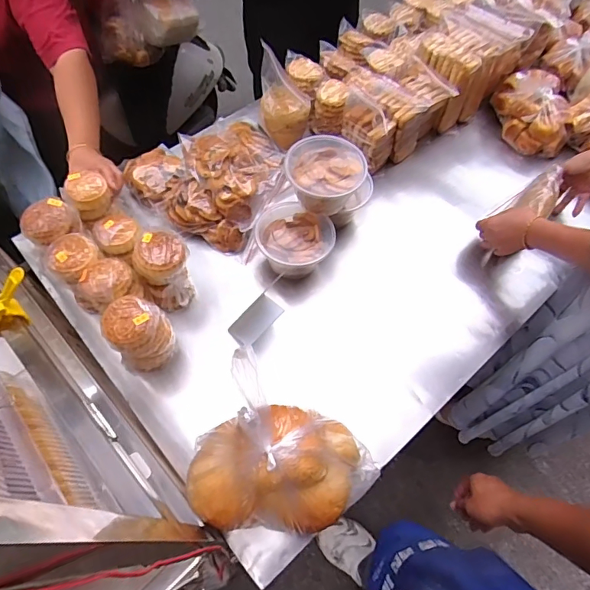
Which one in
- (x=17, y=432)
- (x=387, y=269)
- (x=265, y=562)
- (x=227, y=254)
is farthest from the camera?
(x=387, y=269)

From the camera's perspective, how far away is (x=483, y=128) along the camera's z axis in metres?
1.102

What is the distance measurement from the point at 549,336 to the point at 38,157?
48.49 inches

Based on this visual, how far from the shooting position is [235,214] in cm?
85.2

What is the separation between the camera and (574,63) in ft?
3.447

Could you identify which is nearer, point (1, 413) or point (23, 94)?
point (1, 413)

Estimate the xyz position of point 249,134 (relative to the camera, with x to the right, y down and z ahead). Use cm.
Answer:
(-9.9, -34.9, 97.5)

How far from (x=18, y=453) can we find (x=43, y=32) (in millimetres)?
849

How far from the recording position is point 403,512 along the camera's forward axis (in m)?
1.324

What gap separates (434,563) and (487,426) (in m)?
0.626

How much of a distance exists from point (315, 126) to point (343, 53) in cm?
17.1

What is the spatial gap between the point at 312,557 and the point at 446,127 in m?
1.192

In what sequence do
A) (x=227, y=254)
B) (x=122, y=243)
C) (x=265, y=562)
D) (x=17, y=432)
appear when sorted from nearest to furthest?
1. (x=17, y=432)
2. (x=265, y=562)
3. (x=122, y=243)
4. (x=227, y=254)

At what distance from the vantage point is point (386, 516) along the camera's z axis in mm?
1311

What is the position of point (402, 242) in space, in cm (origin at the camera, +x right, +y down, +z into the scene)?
(24.3, -11.8, 101.8)

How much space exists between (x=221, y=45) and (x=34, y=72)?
3.005 feet

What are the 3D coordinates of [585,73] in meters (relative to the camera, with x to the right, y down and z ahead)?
(0.664, -0.505, 1.028)

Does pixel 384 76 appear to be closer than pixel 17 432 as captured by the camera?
No

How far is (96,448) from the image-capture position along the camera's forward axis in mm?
457

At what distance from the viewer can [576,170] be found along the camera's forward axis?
2.776 ft

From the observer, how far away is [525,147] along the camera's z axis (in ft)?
3.295

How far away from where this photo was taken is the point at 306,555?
4.158ft

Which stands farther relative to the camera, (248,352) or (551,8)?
(551,8)
